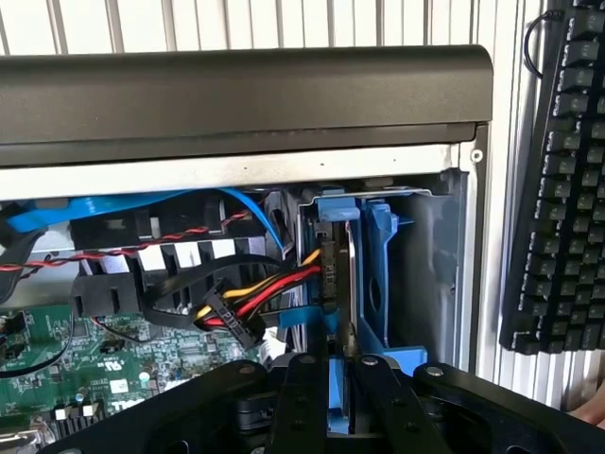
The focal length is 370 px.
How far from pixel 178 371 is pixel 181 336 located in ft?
0.103

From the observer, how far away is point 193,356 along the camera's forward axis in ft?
1.021

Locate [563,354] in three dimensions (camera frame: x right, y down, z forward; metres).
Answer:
(0.272, 0.128, 0.382)

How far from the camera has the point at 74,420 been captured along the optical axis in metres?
0.302

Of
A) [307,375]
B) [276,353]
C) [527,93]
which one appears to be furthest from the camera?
[527,93]

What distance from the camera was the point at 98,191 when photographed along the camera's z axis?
13.3cm

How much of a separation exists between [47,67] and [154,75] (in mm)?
36

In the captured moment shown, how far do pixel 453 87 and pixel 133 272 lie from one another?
0.189 metres

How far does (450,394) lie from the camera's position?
9.5 cm

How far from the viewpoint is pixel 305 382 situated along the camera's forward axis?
0.094m

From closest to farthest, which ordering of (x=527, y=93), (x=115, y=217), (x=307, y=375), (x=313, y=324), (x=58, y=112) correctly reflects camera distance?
(x=307, y=375) < (x=58, y=112) < (x=313, y=324) < (x=115, y=217) < (x=527, y=93)

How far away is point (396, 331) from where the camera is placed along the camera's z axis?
237 millimetres

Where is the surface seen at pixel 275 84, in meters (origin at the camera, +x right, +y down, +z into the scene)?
(-0.009, -0.052, 0.131)

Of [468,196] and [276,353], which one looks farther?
[276,353]

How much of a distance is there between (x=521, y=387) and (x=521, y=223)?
7.07 inches

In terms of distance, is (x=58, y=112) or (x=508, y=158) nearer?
(x=58, y=112)

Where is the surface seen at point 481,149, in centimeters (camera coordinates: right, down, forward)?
(7.1, -3.2, 14.6)

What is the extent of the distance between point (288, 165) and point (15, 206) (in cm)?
12.0

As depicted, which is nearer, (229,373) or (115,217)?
(229,373)

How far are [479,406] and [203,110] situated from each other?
0.398 ft

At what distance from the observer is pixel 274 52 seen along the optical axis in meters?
0.135

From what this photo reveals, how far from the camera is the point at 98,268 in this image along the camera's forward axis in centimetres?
21.2

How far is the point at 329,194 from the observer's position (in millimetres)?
161
